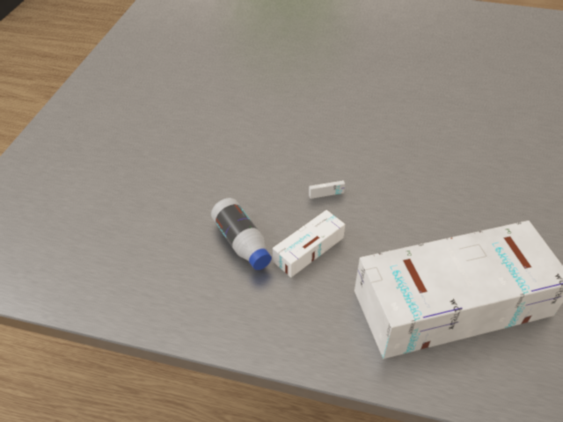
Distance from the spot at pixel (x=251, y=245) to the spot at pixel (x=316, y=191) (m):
0.163
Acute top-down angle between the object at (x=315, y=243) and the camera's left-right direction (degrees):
42
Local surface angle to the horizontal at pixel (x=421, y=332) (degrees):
90
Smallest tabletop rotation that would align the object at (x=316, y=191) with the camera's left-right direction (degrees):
13
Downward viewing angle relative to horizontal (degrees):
48
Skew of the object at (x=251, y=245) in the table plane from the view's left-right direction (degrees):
59
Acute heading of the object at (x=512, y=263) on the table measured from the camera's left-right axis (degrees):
15
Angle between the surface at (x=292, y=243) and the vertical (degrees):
90
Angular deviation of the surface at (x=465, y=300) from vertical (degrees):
90
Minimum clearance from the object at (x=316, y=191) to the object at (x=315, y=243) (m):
0.057
